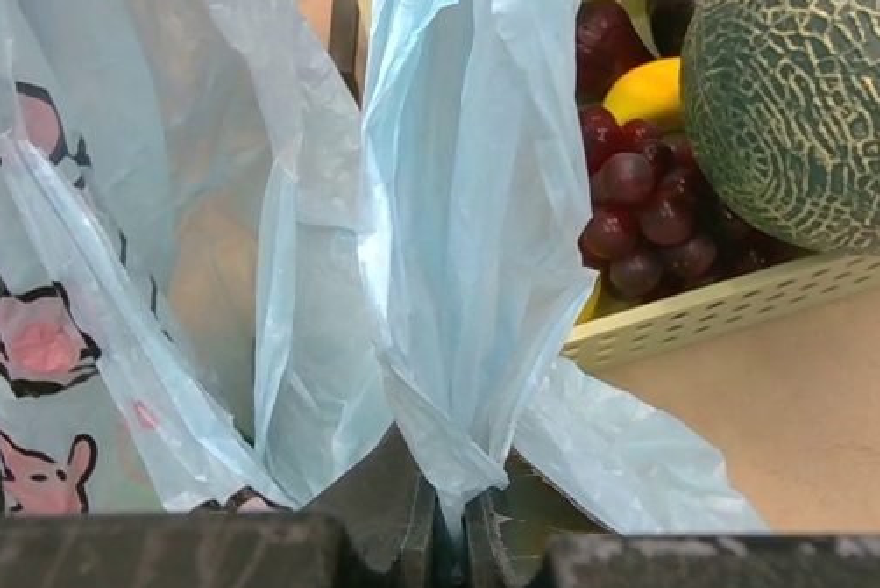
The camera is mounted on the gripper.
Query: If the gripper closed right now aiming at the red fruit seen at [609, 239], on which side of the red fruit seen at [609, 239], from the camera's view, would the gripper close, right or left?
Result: left
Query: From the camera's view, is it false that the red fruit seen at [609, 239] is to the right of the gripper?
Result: no
